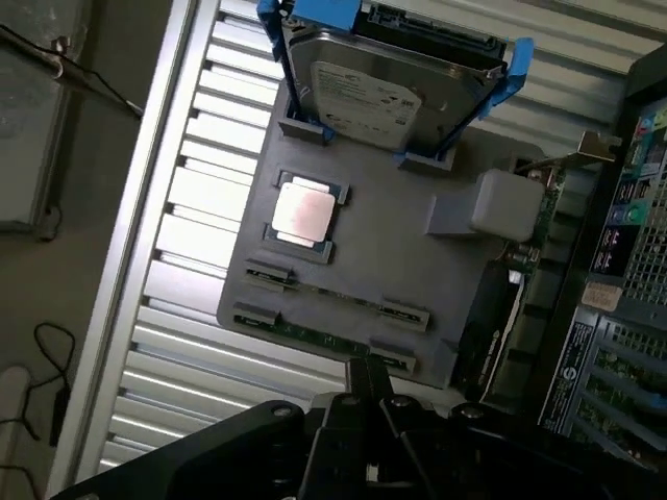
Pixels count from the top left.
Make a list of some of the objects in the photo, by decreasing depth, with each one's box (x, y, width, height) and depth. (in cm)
- black cable: [0, 322, 76, 120]; 122.8 cm
- gray plastic tray: [218, 89, 325, 297]; 32.6 cm
- gray plastic block: [262, 223, 72, 41]; 31.7 cm
- gray plastic block: [369, 339, 49, 35]; 31.6 cm
- gray plastic block: [273, 166, 76, 39]; 31.6 cm
- green RAM stick: [233, 315, 181, 57]; 31.5 cm
- silver CPU processor: [271, 177, 65, 71]; 31.2 cm
- gray plastic block: [231, 302, 47, 23]; 30.9 cm
- gray plastic block: [381, 298, 49, 34]; 30.7 cm
- gray plastic block: [246, 259, 45, 33]; 30.6 cm
- black computer case: [522, 46, 145, 424]; 29.5 cm
- gray plastic block: [398, 146, 57, 31]; 29.4 cm
- gray plastic block: [278, 117, 48, 29]; 29.4 cm
- silver CPU processor: [282, 16, 223, 139]; 21.0 cm
- gray plastic block: [427, 169, 117, 73]; 18.6 cm

